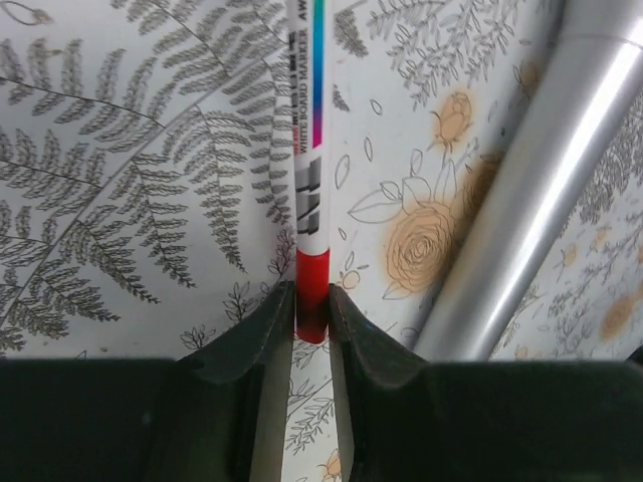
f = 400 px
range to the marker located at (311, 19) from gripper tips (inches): 3.7
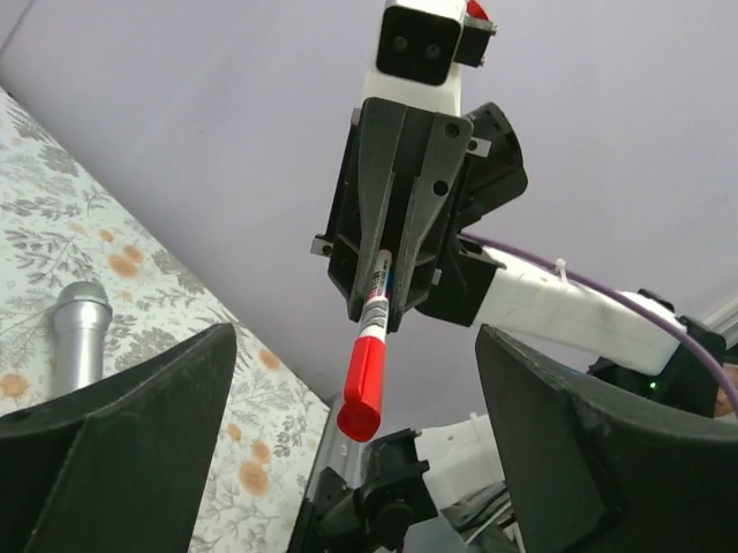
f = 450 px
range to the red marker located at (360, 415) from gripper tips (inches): 1.3
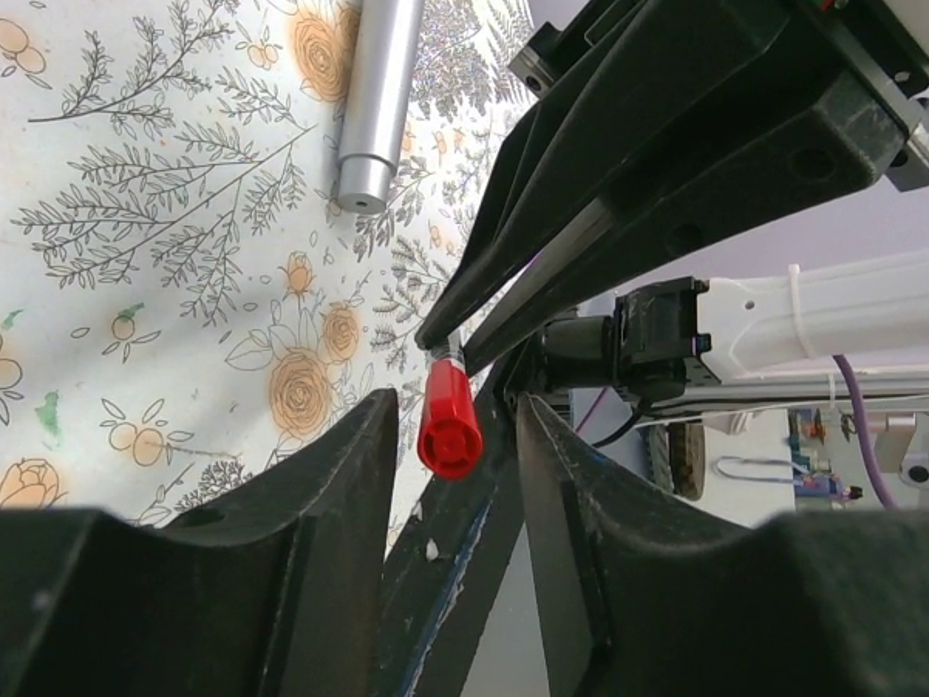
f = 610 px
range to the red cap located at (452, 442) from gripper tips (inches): 1.3
